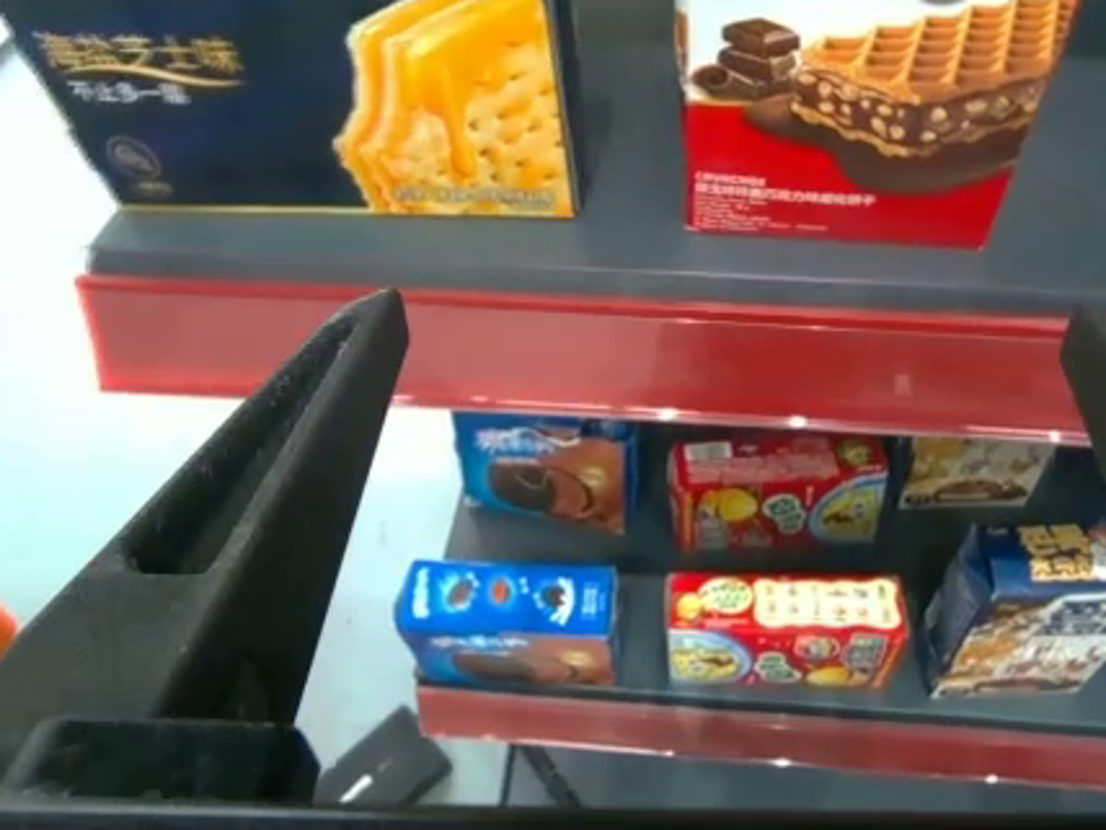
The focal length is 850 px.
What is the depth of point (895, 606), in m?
0.533
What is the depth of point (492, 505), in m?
0.667
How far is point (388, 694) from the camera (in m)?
1.077
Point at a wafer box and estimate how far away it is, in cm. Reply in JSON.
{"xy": [890, 55], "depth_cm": 22.0}
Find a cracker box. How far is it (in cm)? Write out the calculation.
Location: (306, 55)
Edges: (29, 58), (559, 58)
Size in pixels = 559 − 29 = 530 px
Actual size ≈ 15.9 cm
Distance from the camera = focal length × actual size ÷ size in pixels = 850 × 15.9 ÷ 530 = 25.5 cm
